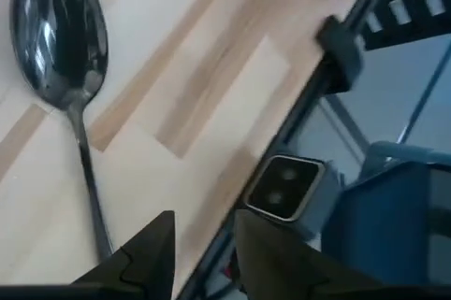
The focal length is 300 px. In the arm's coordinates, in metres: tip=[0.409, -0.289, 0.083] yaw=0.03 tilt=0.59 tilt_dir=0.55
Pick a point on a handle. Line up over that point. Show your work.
Handle: pixel (101, 234)
Going straight down, the gripper lands at: (129, 195)
Gap right in the image ≈ -0.017 m
Gap up in the image ≈ -0.022 m
Image right, in the arm's axes = (cos(yaw), sin(yaw)) = (cos(0.03), sin(0.03)) = (1.000, 0.030)
Image up, in the arm's axes = (-sin(yaw), cos(yaw)) = (-0.030, 1.000)
Move = gap right × image right + gap up × image up = -0.017 × (1.000, 0.030) + (-0.022) × (-0.030, 1.000) = (-0.016, -0.023) m
Goal = tip + move = (0.409, -0.289) + (-0.016, -0.023) = (0.393, -0.312) m
Length of the move = √((-0.016)² + (-0.023)²) = 0.028 m
Lined up before the move (within 0.02 m)? 0.028 ≥ 0.02, so no
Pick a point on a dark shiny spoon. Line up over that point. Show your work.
Dark shiny spoon: pixel (58, 26)
Going straight down, the gripper lands at: (129, 195)
Gap right in the image ≈ -0.041 m
Gap up in the image ≈ 0.082 m
Image right, in the arm's axes = (cos(yaw), sin(yaw)) = (cos(0.03), sin(0.03)) = (1.000, 0.030)
Image up, in the arm's axes = (-sin(yaw), cos(yaw)) = (-0.030, 1.000)
Move = gap right × image right + gap up × image up = -0.041 × (1.000, 0.030) + 0.082 × (-0.030, 1.000) = (-0.043, 0.081) m
Goal = tip + move = (0.409, -0.289) + (-0.043, 0.081) = (0.366, -0.208) m
Length of the move = √((-0.043)² + 0.081²) = 0.092 m
Lined up before the move (within 0.02 m)? 0.092 ≥ 0.02, so no
